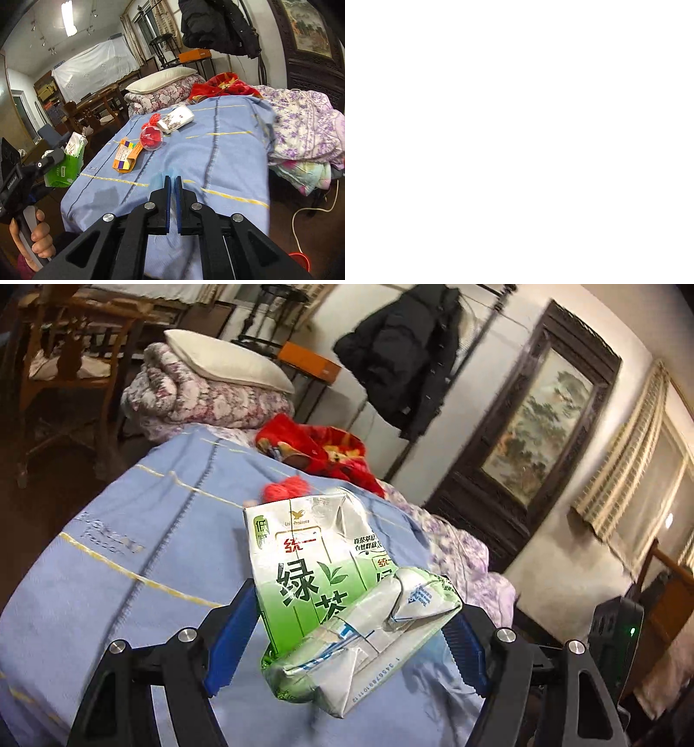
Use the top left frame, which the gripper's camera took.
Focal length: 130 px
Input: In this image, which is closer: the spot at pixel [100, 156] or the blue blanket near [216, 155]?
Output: Looks like the blue blanket near [216, 155].
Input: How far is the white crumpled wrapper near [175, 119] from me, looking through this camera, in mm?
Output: Around 333 mm.
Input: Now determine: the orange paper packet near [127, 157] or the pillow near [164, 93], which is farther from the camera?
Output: The pillow lies farther out.
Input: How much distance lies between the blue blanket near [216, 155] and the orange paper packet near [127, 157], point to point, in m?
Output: The distance is about 0.189 m.
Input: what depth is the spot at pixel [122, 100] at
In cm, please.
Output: 167.0 cm from the camera.
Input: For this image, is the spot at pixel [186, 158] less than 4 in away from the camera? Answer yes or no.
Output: No.
